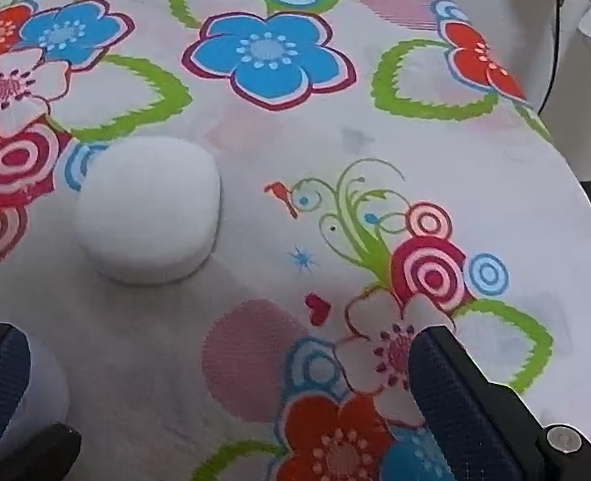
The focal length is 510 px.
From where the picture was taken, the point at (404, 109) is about 0.214 m away.
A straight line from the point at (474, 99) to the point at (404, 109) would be 0.039 m long.
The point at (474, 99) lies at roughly 0.223 m from the camera.
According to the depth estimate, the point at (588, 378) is 0.145 m from the camera.
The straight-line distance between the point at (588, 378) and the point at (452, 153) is 0.103 m.
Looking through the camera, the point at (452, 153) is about 0.199 m away.
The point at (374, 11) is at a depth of 0.264 m.
